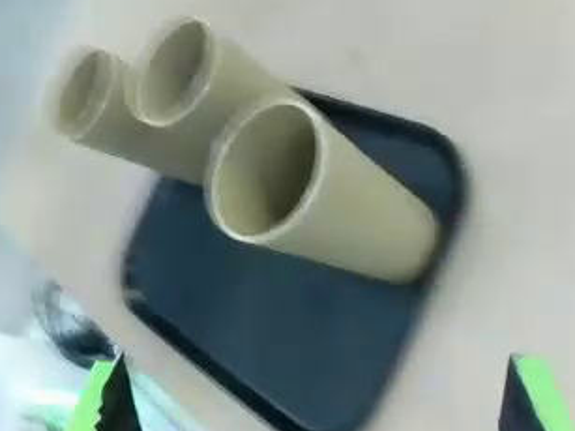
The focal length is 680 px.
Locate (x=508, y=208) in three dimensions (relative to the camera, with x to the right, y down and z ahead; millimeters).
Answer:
(155, -4, 461)

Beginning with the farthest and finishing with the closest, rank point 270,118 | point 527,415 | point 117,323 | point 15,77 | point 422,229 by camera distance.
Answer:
point 15,77 → point 117,323 → point 422,229 → point 270,118 → point 527,415

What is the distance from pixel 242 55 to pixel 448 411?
11.43 inches

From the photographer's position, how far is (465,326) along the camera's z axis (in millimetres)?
458

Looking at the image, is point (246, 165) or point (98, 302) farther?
point (98, 302)

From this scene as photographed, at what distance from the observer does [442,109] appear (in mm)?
517

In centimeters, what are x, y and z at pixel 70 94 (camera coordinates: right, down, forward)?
(-19.2, -10.5, 57.3)

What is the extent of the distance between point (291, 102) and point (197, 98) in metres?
0.08

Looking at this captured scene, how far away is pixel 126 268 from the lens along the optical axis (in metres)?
0.70

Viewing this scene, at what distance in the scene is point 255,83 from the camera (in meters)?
0.48

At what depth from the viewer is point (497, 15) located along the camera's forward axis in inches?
19.98

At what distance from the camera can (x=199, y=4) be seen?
0.76 m

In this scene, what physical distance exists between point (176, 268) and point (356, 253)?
27.6 centimetres

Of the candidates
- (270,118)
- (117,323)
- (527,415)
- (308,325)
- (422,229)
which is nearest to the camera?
(527,415)

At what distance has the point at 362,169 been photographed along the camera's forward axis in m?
0.40

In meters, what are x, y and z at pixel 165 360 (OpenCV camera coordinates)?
(-0.116, 0.139, 0.632)

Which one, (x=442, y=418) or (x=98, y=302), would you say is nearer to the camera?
(x=442, y=418)

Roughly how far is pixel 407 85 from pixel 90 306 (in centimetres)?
42.6

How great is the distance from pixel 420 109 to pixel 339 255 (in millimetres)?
169

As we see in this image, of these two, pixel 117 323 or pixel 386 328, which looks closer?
pixel 386 328

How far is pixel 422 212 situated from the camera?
0.47 m

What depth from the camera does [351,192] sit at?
0.39 m

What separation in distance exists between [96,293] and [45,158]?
257 millimetres
